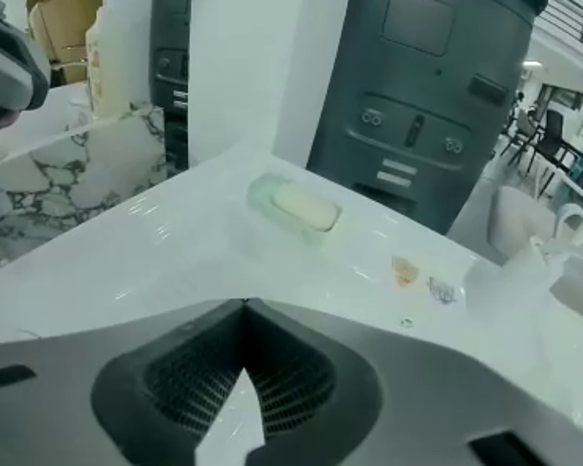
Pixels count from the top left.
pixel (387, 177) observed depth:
65 centimeters
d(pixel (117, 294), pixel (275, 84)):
34 centimeters
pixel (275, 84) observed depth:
31 centimeters
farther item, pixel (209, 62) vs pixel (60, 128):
pixel (60, 128)
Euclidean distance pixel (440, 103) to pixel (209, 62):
54 centimeters
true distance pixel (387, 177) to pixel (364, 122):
17 centimeters
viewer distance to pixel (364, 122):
57 centimeters
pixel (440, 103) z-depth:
49 centimeters
